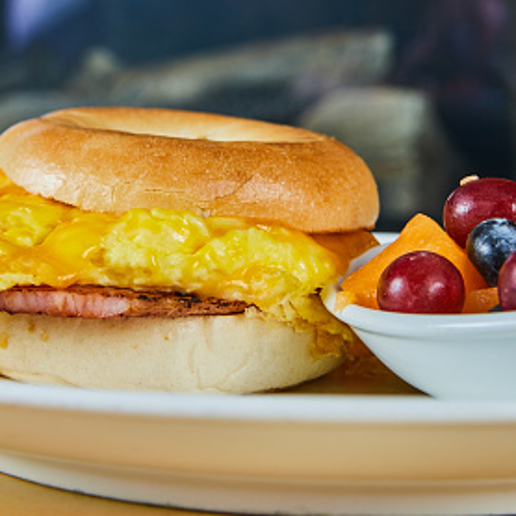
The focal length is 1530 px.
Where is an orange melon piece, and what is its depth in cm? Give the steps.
Pixel: (405, 245)
Endpoints: (344, 279), (461, 247)
Apparent size = √((461 − 344)² + (279 − 247)²) = 121 px
True size ≈ 3.2 cm
Depth = focal length × true size ÷ apparent size = 1530 × 3.2 ÷ 121 = 40.5 cm
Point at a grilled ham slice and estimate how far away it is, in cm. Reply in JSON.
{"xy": [97, 301], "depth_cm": 39.9}
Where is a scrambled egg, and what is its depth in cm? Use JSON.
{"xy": [91, 253], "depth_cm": 40.5}
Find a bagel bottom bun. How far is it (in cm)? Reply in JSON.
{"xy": [141, 349], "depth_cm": 40.3}
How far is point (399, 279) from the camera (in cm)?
37.5
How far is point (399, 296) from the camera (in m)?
0.373
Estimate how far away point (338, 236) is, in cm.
44.5
